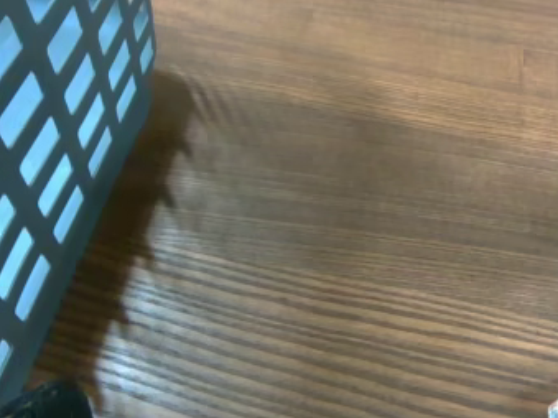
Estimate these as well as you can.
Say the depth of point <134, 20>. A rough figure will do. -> I'd estimate 28 centimetres.
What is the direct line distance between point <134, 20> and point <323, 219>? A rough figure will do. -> It's about 14 centimetres.
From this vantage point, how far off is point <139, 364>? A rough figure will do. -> The camera is 27 centimetres from point <139, 364>.
